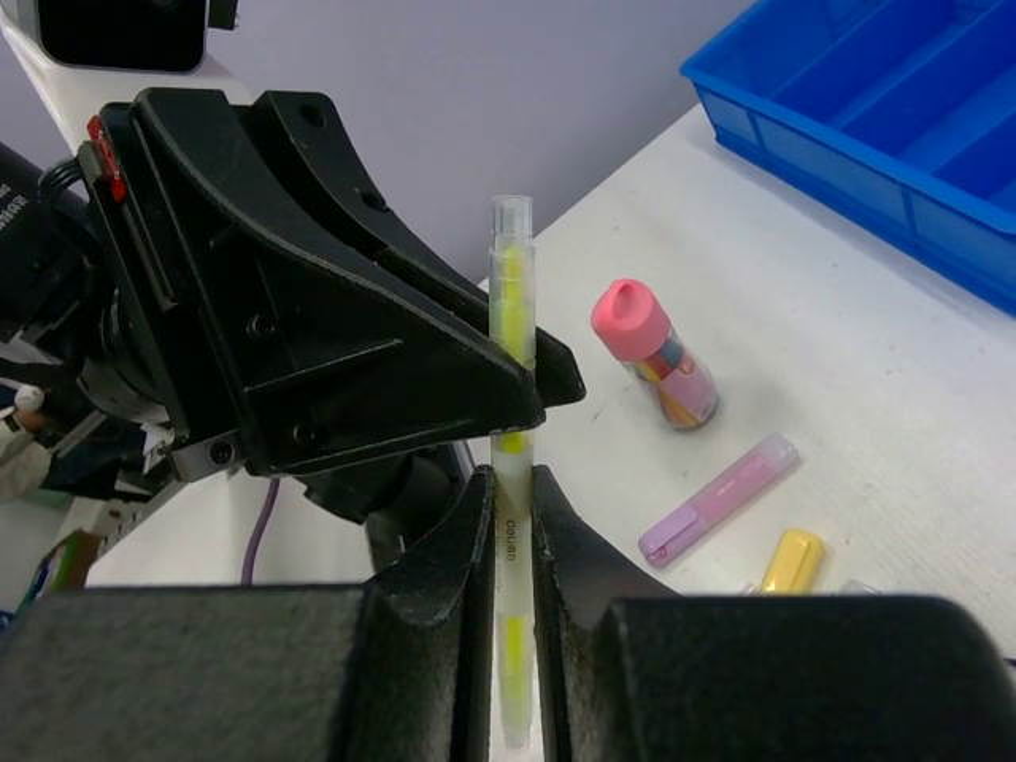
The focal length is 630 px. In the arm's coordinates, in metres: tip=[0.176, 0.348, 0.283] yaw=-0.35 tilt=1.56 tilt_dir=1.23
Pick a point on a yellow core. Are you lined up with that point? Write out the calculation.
Yellow core: at (510, 286)
Where the gripper would land if lowered straight down: (514, 465)
Error right in the image ≈ 0.024 m
Error up in the image ≈ 0.014 m
Image right, in the arm's axes = (cos(yaw), sin(yaw)) = (cos(-0.35), sin(-0.35)) = (0.939, -0.343)
Image up, in the arm's axes = (-sin(yaw), cos(yaw)) = (0.343, 0.939)
Move = error right * image right + error up * image up = 0.024 * (0.939, -0.343) + 0.014 * (0.343, 0.939) = (0.027, 0.005) m
Goal = tip + move = (0.176, 0.348) + (0.027, 0.005) = (0.203, 0.353) m
Distance to move = sqrt(0.027^2 + 0.005^2) = 0.027 m
Lined up (within 0.02 m)? 0.027 >= 0.02, so no
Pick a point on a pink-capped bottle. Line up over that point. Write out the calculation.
Pink-capped bottle: at (651, 353)
Where the gripper would land if lowered straight down: (514, 465)
Error right in the image ≈ -0.020 m, after correcting for the viewing angle (in raw pixels, the point is right of the landing spot)
Error up in the image ≈ 0.179 m
Image right, in the arm's axes = (cos(yaw), sin(yaw)) = (cos(-0.35), sin(-0.35)) = (0.939, -0.343)
Image up, in the arm's axes = (-sin(yaw), cos(yaw)) = (0.343, 0.939)
Move = error right * image right + error up * image up = -0.020 * (0.939, -0.343) + 0.179 * (0.343, 0.939) = (0.043, 0.175) m
Goal = tip + move = (0.176, 0.348) + (0.043, 0.175) = (0.219, 0.523) m
Distance to move = sqrt(0.043^2 + 0.175^2) = 0.180 m
Lined up to begin with (within 0.02 m)? 0.180 >= 0.02, so no
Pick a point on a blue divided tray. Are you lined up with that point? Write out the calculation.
Blue divided tray: at (889, 111)
Where the gripper would land if lowered straight down: (514, 465)
Error right in the image ≈ 0.168 m
Error up in the image ≈ 0.350 m
Image right, in the arm's axes = (cos(yaw), sin(yaw)) = (cos(-0.35), sin(-0.35)) = (0.939, -0.343)
Image up, in the arm's axes = (-sin(yaw), cos(yaw)) = (0.343, 0.939)
Move = error right * image right + error up * image up = 0.168 * (0.939, -0.343) + 0.350 * (0.343, 0.939) = (0.278, 0.271) m
Goal = tip + move = (0.176, 0.348) + (0.278, 0.271) = (0.454, 0.619) m
Distance to move = sqrt(0.278^2 + 0.271^2) = 0.388 m
Lined up (within 0.02 m)? 0.388 >= 0.02, so no
